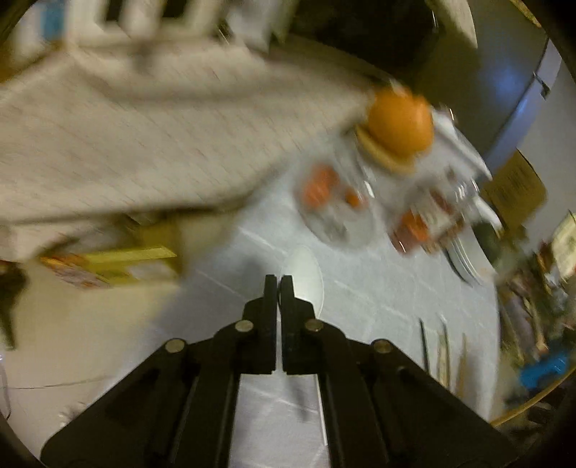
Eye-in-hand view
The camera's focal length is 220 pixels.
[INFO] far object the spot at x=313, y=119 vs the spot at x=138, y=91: the spot at x=313, y=119
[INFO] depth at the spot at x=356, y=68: 13.3 inches
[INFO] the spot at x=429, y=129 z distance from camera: 6.5 inches
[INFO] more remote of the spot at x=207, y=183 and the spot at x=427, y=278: the spot at x=207, y=183
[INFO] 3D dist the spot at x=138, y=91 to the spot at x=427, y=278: 20.8 inches
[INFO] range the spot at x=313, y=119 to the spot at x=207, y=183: 10.3 inches
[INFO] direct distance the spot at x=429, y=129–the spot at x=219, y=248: 9.8 inches
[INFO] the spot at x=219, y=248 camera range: 9.0 inches
